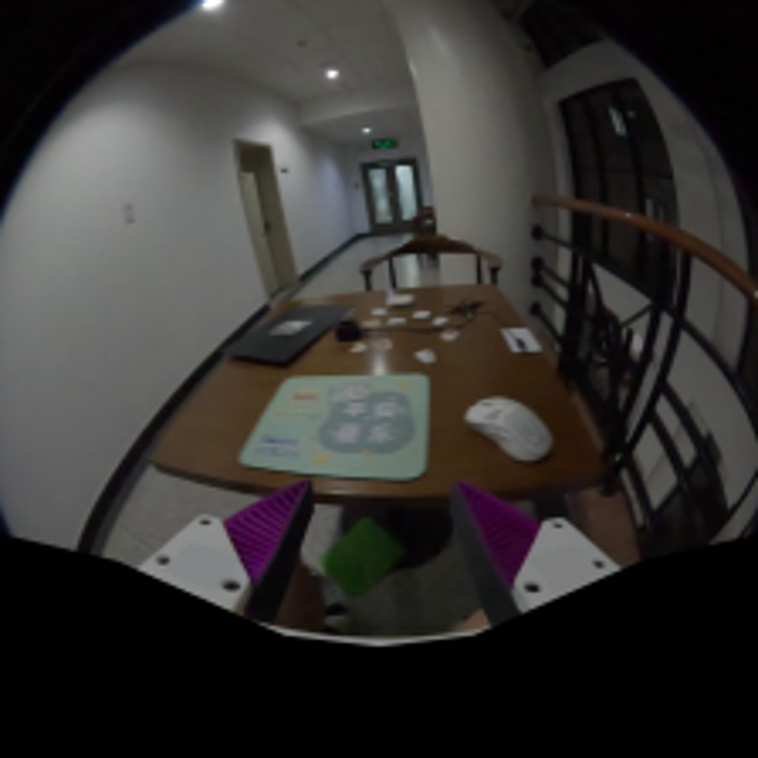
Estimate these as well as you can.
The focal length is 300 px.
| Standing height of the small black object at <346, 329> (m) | 0.034 |
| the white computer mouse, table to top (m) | 0.039 |
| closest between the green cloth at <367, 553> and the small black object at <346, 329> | small black object |
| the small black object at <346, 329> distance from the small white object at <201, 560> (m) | 0.593 |
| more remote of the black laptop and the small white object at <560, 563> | black laptop |
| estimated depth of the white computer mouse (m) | 0.332 |
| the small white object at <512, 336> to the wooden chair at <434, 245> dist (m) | 1.031 |
